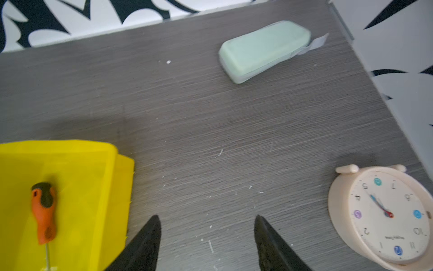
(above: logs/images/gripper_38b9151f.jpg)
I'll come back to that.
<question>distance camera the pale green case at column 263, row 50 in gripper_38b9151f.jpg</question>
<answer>I'd say 271 millimetres.</answer>
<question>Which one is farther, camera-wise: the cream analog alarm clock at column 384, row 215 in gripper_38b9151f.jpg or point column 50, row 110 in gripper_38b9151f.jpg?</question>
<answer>The farther one is point column 50, row 110 in gripper_38b9151f.jpg.</answer>
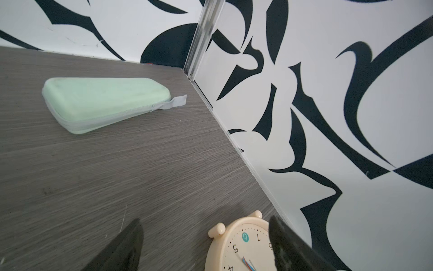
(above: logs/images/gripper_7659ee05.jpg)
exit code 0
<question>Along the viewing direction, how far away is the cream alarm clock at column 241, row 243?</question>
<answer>Roughly 182 millimetres from the viewpoint.</answer>
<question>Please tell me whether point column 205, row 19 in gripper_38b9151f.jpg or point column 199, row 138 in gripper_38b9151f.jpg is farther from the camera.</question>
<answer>Point column 205, row 19 in gripper_38b9151f.jpg lies farther out.</answer>
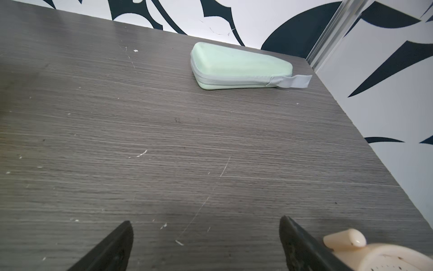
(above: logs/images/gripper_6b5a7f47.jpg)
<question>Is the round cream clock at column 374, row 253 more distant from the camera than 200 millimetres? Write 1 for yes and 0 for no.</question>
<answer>0</answer>
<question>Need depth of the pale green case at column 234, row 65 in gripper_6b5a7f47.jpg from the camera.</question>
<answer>The pale green case at column 234, row 65 in gripper_6b5a7f47.jpg sits about 227 millimetres away.</answer>
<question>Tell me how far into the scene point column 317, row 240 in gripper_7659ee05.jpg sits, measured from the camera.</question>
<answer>Looks like 298 millimetres.</answer>
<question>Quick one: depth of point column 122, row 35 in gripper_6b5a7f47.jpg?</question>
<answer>It's roughly 317 millimetres from the lens.</answer>
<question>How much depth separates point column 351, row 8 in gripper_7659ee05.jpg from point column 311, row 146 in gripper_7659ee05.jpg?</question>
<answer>68 millimetres, approximately.</answer>
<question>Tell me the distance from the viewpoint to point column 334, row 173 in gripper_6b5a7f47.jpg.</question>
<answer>It's 194 millimetres away.</answer>
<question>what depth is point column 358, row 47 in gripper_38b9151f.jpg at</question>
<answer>371 millimetres, roughly.</answer>
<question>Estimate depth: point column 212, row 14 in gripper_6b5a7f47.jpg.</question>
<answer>Close to 371 millimetres.</answer>
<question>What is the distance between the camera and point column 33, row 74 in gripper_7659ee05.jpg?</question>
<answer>242 millimetres.</answer>
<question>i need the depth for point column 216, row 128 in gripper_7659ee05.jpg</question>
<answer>Its depth is about 358 millimetres.</answer>
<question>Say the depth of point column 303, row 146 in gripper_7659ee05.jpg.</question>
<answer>I'd say 297 millimetres.</answer>
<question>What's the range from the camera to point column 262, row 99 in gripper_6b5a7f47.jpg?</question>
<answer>Its depth is about 257 millimetres.</answer>
